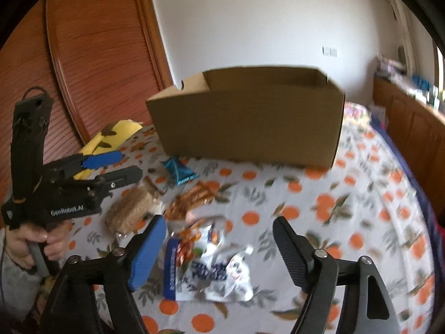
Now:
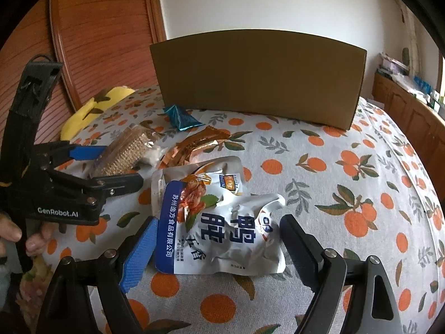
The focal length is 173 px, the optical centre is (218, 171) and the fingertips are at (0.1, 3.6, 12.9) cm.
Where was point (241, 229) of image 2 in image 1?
[217, 272]
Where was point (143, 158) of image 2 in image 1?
[149, 212]
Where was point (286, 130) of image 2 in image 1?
[269, 178]
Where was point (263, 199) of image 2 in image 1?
[235, 249]
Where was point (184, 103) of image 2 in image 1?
[181, 153]
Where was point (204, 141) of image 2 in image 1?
[197, 200]
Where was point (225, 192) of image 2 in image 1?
[209, 245]
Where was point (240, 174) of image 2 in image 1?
[223, 229]
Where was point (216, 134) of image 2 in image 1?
[206, 191]
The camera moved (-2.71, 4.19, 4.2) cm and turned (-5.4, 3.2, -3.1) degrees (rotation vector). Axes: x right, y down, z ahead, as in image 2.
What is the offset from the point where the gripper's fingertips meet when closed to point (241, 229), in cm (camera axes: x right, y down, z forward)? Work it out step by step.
Match in image 1: (217, 272)
Lens distortion: large, but it mostly cancels out here
Corrected for the turn = (217, 272) rotated by (5.4, -3.2, 3.1) degrees = (203, 251)
Shift in x = 203 - 241 = -38 px
Pixels from centre = 203 - 218 = -15 px
Depth = (focal length * move right - pixels from centre * move ahead) / shift = (173 * (-2.71) - (-15) * 4.2) / (-38) = (-468.83 - (-63)) / (-38) = -405.83 / (-38) = 10.7 cm
Right of the camera = (x - centre x) * depth / focal length = (241 - 218) * 10.7 / 173 = 1.4 cm
Down from the camera = (y - centre y) * depth / focal length = (229 - 171) * 10.7 / 173 = 3.6 cm
From the fingertips = (right, down, depth) - fingertips = (1.4, 3.6, 10.7) - (0.1, 3.6, 12.9) = (1.3, 0.0, -2.2) cm
Between the fingers? yes
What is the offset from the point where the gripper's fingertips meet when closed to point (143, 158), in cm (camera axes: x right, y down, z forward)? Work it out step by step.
Match in image 1: (149, 212)
Lens distortion: too large to triangulate
Estimated depth: about 16.8 cm
Right of the camera: about -7.9 cm
Down from the camera: about -1.3 cm
From the fingertips = (right, down, depth) - fingertips = (-7.9, -1.3, 16.8) - (0.1, 3.6, 12.9) = (-8.0, -4.9, 3.9) cm
Between the fingers? no
